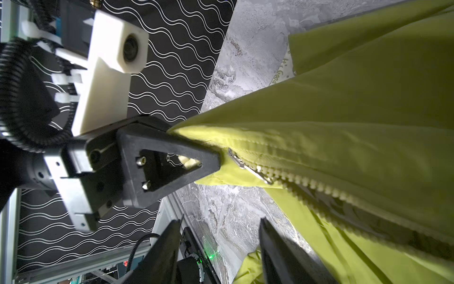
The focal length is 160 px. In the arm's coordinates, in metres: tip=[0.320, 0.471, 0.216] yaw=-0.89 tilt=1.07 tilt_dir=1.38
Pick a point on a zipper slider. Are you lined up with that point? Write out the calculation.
Zipper slider: at (267, 181)
Going straight down, the gripper lands at: (327, 202)
Offset right in the picture ≈ 0.024 m (measured in the arm's xy plane; from this camera angle, the point appears left of the landing spot)
Offset up in the picture ≈ 0.025 m
Picture right, in the arm's axes = (cos(yaw), sin(yaw)) = (cos(-0.89), sin(-0.89)) = (0.629, -0.777)
Picture up, in the arm's axes = (-sin(yaw), cos(yaw)) = (0.777, 0.629)
Move = offset right · picture right + offset up · picture up = 0.024 · (0.629, -0.777) + 0.025 · (0.777, 0.629) = (0.035, -0.003) m
Goal = tip + move = (0.320, 0.471) + (0.035, -0.003) = (0.355, 0.468) m
Distance to move = √(0.035² + (-0.003)²) = 0.035 m
Lined up (within 0.02 m)? 0.035 ≥ 0.02, so no
